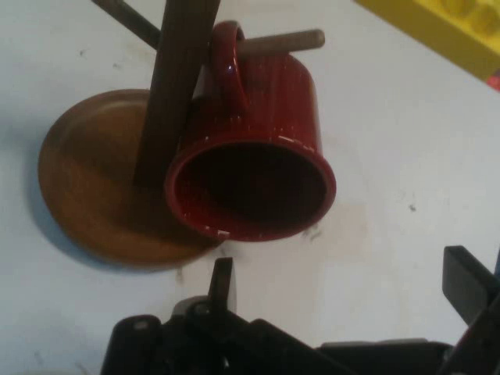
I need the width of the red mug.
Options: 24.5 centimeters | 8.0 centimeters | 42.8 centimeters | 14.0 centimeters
8.0 centimeters

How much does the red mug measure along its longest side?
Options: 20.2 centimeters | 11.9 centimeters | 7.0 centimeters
11.9 centimeters

